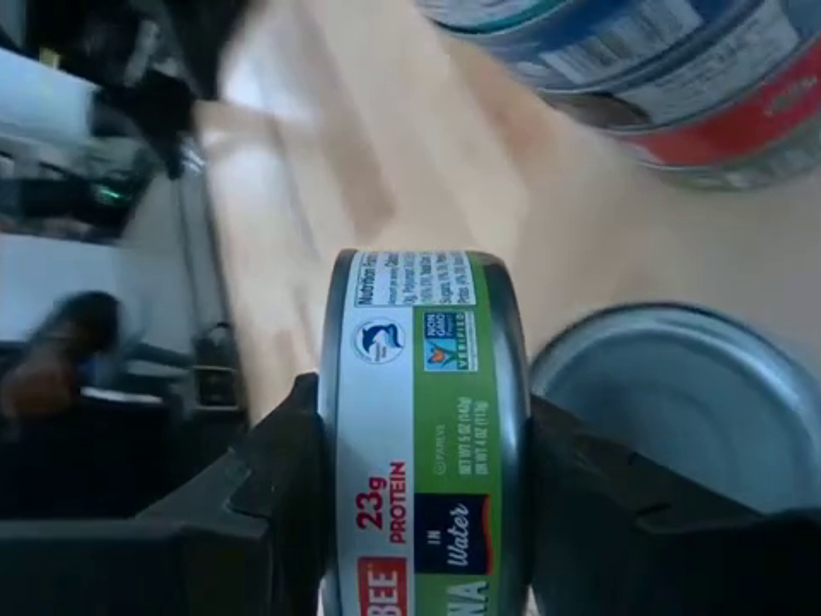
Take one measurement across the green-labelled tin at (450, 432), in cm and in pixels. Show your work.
Physical span: about 3.2 cm
Edge pixels: (324, 434), (527, 431)
Span in pixels = sqrt((527 - 324)^2 + (434 - 431)^2) = 203 px
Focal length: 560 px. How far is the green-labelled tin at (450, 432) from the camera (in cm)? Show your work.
Depth = focal length * physical span / span in pixels = 560 * 3.2 / 203 = 8.8 cm
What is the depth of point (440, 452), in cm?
8.6
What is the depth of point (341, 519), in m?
0.088
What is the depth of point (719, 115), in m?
0.144
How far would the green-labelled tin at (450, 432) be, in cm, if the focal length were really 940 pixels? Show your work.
Depth = focal length * physical span / span in pixels = 940 * 3.2 / 203 = 14.8 cm
